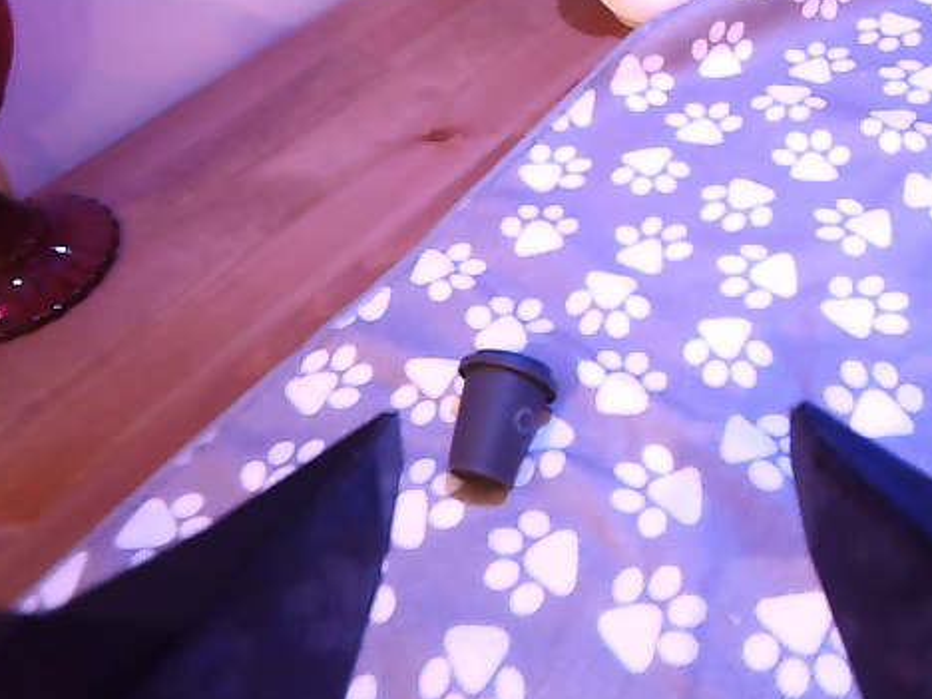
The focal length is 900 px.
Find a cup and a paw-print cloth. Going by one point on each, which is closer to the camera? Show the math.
Cup: at (506, 393), depth: about 30.1 cm
Paw-print cloth: at (893, 204), depth: about 37.4 cm
Compare the depths: 30.1 < 37.4
Answer: cup
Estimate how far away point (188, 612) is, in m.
0.077
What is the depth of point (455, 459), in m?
0.297
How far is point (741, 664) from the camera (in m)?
0.258
